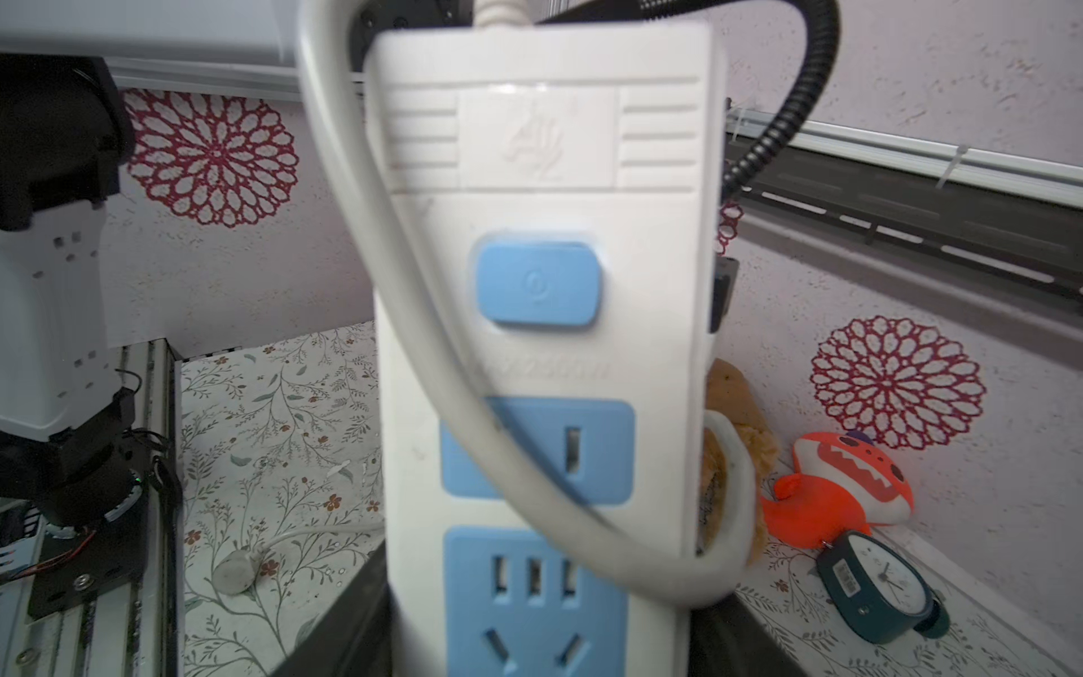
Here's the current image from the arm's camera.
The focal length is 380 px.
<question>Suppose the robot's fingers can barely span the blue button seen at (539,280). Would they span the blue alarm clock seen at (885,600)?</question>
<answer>no</answer>
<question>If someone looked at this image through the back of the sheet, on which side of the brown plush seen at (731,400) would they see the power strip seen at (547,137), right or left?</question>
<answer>right</answer>
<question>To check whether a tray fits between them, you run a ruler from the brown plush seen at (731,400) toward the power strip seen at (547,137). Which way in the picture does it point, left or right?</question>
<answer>left</answer>
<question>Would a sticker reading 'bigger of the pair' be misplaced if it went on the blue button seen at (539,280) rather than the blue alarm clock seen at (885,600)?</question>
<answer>yes</answer>
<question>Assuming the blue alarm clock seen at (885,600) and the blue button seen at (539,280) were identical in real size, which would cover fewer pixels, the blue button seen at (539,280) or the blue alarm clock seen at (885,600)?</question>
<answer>the blue alarm clock</answer>
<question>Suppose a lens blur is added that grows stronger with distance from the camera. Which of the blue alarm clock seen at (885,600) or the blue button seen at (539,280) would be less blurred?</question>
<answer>the blue button</answer>
